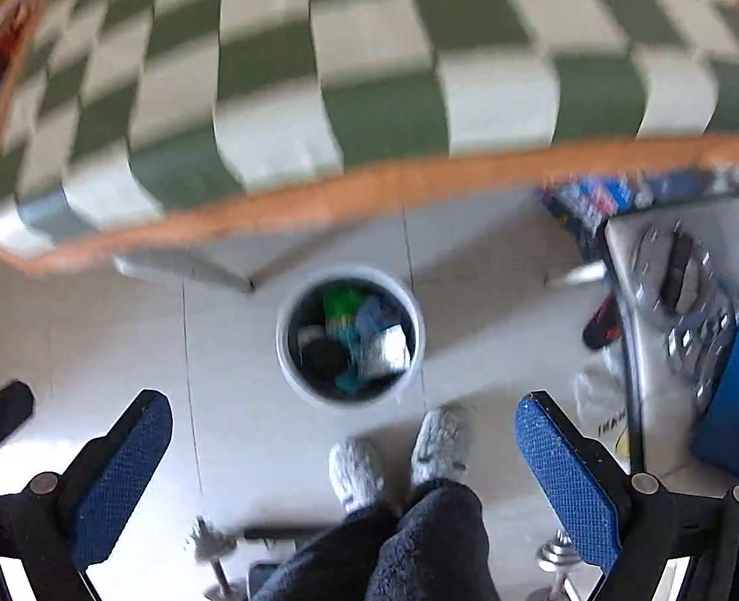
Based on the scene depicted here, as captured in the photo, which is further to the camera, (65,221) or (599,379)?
(599,379)

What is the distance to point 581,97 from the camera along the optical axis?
234 mm

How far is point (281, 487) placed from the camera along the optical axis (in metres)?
0.959

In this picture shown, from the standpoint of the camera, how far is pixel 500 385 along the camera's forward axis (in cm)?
92.9

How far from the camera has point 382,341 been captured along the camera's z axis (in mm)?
744

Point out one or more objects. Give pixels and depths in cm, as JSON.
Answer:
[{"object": "round black lid", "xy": [324, 357], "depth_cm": 75.4}, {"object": "green-and-white checkered cloth", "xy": [380, 22], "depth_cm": 25.2}, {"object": "silvery foil pack", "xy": [391, 347], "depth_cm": 73.1}, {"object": "green wrapper", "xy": [343, 305], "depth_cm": 77.0}]

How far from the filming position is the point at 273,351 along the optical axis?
1006mm

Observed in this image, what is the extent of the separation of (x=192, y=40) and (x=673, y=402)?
0.720m

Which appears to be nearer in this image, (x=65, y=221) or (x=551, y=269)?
(x=65, y=221)

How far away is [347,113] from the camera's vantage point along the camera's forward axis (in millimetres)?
251

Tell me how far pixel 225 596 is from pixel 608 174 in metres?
1.177

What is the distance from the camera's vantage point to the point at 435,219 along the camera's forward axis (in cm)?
99.5

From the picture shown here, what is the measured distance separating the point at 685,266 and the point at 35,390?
180.0 cm

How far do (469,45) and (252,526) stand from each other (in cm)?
111.9

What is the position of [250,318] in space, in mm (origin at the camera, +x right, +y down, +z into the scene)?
(-302, 49, 1023)

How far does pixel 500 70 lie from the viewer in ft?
0.769

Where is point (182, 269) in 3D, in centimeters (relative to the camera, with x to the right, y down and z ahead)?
(-33.6, -5.2, 69.1)

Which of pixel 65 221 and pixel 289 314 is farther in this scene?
pixel 289 314
